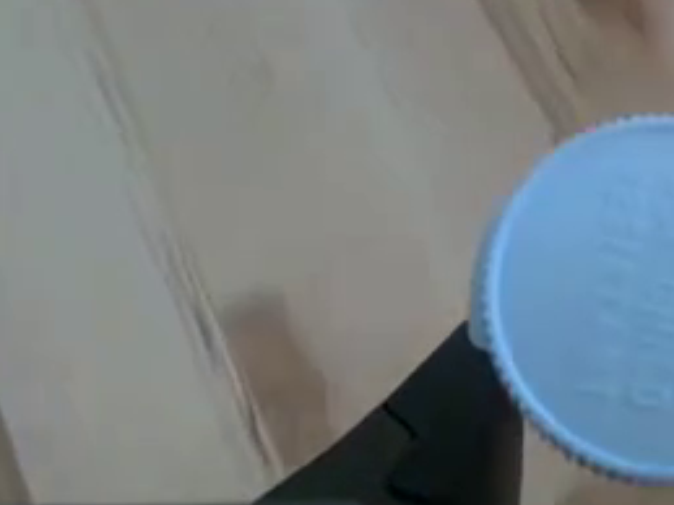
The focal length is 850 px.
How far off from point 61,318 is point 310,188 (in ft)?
0.183

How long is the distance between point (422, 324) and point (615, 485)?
0.052m

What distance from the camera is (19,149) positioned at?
0.196 metres

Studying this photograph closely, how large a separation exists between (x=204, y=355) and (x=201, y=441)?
0.017m

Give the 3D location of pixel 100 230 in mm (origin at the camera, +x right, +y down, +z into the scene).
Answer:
(-48, -5, 190)

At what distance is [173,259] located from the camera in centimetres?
18.8

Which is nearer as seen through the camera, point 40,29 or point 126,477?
point 126,477

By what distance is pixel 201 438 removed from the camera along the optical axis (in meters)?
0.180

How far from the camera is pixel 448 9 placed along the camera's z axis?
0.633ft

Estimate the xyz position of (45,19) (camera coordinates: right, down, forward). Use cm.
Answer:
(-6.3, -5.2, 20.1)

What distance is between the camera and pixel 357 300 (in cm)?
18.2

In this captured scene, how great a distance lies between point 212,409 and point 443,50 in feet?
0.301

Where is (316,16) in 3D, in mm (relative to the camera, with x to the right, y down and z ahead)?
(-4, -54, 196)

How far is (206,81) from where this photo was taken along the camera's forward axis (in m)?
0.195

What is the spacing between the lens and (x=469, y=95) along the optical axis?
189mm

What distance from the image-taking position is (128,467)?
0.181 meters

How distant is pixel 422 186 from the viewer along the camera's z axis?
0.609ft

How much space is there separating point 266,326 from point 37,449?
1.90 inches

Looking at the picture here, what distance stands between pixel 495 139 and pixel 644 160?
0.129 meters
